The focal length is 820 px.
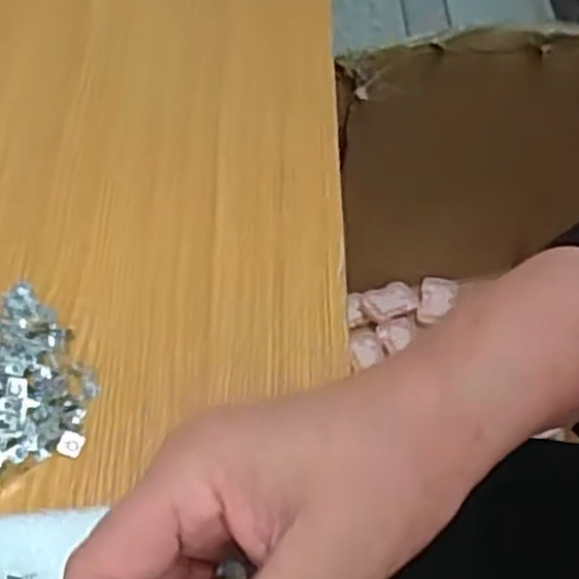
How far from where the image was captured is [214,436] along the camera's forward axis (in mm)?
223

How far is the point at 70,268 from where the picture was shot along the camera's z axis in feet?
1.36

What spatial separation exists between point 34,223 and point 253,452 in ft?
0.87

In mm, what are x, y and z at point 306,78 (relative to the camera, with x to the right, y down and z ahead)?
(8, -120, 521)

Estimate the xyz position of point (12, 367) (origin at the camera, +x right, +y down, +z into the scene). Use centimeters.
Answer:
(-12.5, 3.5, 36.4)

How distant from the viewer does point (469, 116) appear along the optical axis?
1.08 metres

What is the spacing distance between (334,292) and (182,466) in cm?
20.0

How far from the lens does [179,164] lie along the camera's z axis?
47.1 centimetres

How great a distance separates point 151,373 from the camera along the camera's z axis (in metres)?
0.37

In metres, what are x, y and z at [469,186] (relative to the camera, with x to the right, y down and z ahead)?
(0.231, -0.126, 1.141)

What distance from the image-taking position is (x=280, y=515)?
0.707 ft

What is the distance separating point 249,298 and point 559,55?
0.77 meters

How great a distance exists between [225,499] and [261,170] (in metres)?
0.28

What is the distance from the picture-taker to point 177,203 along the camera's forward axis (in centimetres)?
44.6

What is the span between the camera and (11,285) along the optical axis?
41.6 cm

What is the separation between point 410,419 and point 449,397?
0.047ft

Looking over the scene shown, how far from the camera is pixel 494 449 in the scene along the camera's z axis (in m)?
0.24
